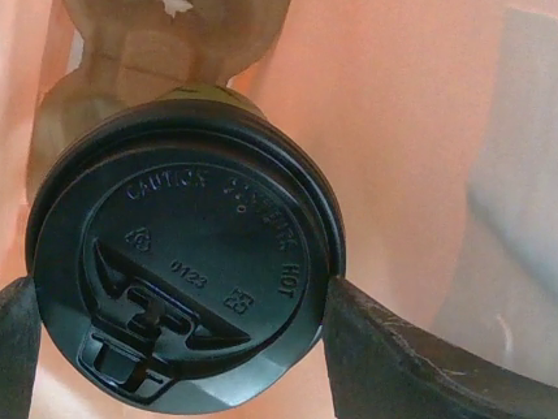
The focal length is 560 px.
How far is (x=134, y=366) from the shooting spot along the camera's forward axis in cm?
14.8

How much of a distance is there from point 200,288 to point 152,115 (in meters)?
0.046

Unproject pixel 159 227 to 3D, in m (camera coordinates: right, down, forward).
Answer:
(-0.031, 0.005, 0.141)

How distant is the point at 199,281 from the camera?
0.145 meters

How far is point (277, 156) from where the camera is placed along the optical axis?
0.137 m

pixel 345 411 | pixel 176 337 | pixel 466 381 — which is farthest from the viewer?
pixel 176 337

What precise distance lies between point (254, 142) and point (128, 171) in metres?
0.031

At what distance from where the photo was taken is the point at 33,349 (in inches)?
4.90

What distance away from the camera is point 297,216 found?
0.451ft

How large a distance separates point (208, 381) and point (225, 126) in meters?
0.070

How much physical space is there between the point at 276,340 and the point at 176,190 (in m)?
0.048

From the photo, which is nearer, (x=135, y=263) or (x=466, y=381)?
(x=466, y=381)

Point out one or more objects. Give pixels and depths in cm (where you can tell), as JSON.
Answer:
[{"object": "lidded cup", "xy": [189, 247], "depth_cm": 14.3}, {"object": "orange bag", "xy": [468, 67]}]

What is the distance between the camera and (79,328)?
142 mm

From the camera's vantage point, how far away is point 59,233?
0.436 feet

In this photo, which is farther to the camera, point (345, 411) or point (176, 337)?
point (176, 337)

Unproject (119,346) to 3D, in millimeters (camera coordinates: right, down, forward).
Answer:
(-43, 37, 146)

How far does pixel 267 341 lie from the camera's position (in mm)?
150
